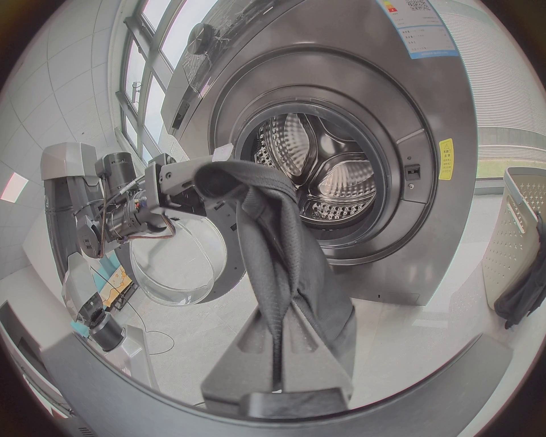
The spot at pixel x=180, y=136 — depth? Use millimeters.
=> It's 342 millimeters away.
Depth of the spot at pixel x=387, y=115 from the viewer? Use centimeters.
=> I'd estimate 12.6 centimeters.
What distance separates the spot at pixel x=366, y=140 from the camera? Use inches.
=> The depth is 6.3 inches.
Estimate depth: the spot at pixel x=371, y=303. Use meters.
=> It's about 0.415 meters away.
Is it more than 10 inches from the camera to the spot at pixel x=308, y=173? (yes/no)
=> Yes
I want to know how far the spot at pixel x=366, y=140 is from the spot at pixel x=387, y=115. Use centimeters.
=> That's roughly 4.2 centimeters.
